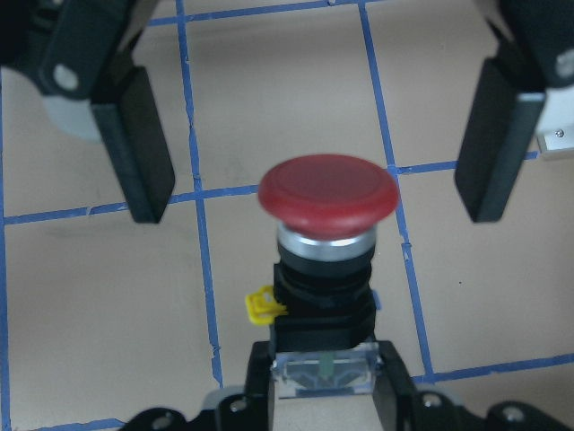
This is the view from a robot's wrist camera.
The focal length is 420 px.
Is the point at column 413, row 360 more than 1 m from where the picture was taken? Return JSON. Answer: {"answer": false}
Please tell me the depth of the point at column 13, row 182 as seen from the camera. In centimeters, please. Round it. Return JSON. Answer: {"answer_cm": 50}
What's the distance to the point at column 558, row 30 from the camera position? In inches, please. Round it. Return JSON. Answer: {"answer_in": 3}
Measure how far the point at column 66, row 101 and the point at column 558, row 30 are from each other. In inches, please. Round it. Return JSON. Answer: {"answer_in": 4}
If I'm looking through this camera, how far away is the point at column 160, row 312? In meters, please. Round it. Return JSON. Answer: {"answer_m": 0.48}
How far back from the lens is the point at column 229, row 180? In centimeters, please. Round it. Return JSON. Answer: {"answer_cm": 51}
